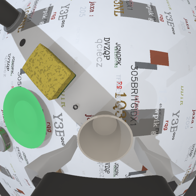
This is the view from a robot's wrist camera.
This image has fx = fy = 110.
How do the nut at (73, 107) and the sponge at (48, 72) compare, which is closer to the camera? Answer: The sponge is closest.
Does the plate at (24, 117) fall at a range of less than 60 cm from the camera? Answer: yes
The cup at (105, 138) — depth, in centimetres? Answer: Close to 21.4 cm.
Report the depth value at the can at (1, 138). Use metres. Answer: 0.215 m from the camera.
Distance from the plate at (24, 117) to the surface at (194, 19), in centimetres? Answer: That's roughly 61.7 cm.
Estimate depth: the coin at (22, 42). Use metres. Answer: Approximately 0.216 m.
